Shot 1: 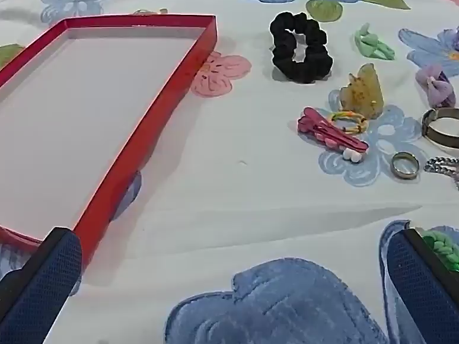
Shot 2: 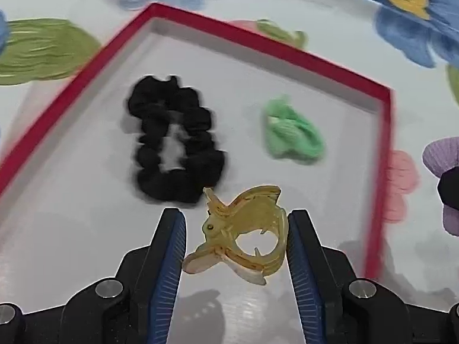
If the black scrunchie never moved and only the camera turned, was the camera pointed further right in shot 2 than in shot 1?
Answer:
yes
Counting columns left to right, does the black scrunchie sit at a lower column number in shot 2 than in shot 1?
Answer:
yes
